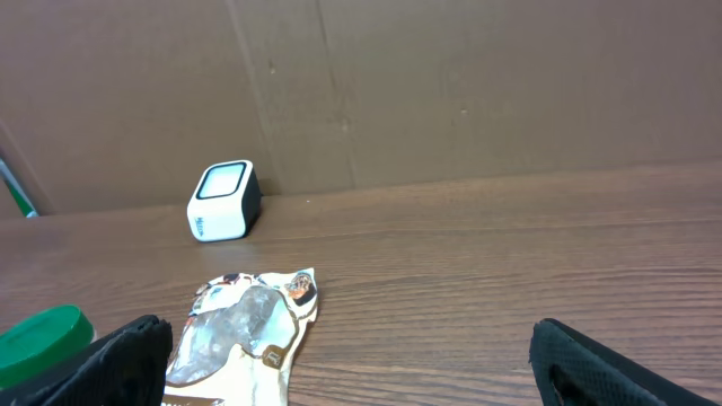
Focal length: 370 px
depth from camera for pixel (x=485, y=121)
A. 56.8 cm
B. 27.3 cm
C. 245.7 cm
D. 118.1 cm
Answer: A. 56.8 cm
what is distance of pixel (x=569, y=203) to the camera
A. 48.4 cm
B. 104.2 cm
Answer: A. 48.4 cm
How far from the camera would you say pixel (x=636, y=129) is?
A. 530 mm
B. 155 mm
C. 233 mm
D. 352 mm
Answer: A. 530 mm
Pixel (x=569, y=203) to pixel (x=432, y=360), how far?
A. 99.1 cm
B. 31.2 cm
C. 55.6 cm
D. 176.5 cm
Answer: B. 31.2 cm
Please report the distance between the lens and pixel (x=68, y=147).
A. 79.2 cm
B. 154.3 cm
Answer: A. 79.2 cm
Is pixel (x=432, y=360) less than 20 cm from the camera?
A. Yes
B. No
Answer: B. No
